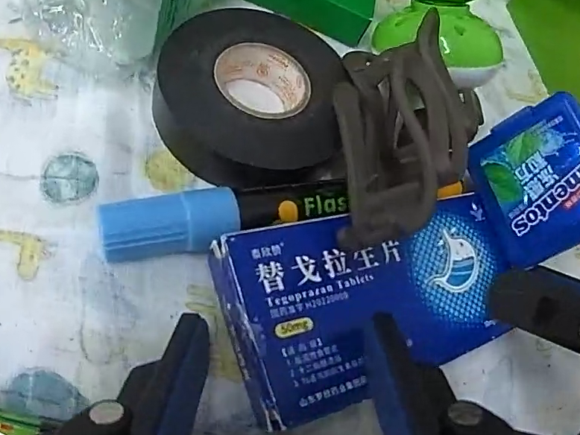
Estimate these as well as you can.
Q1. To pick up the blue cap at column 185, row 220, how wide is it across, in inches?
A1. Roughly 0.6 in.

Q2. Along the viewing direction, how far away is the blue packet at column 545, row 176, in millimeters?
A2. It's roughly 146 mm from the lens.

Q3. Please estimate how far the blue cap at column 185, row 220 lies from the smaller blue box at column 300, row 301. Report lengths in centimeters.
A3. ~3.9 cm

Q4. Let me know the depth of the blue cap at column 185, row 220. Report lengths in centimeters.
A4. Looks like 12.5 cm.

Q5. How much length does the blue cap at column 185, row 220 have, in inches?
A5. It comes to about 1.5 in.

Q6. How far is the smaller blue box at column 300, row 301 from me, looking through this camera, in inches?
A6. Close to 4.8 in.

